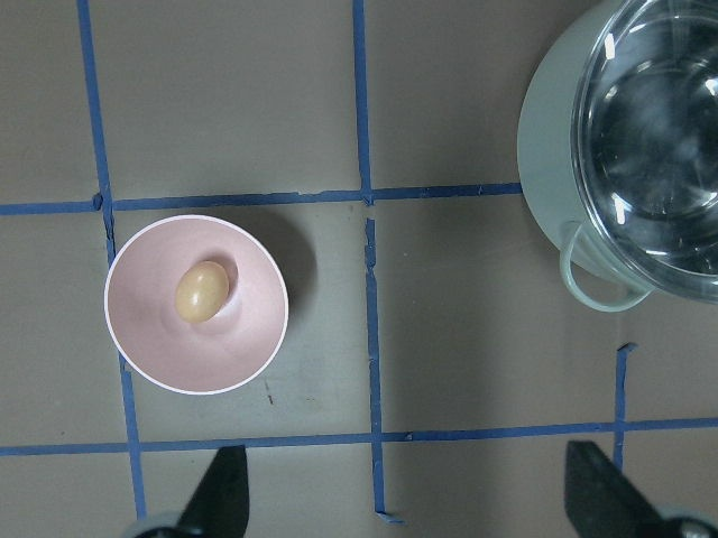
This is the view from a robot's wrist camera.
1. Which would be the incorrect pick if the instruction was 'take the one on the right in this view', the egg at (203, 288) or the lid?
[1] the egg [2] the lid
[1] the egg
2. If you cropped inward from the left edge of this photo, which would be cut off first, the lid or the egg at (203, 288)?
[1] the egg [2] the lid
[1] the egg
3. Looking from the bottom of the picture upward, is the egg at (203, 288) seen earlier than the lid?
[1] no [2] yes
[2] yes
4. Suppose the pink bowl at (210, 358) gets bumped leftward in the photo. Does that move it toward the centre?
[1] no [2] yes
[1] no
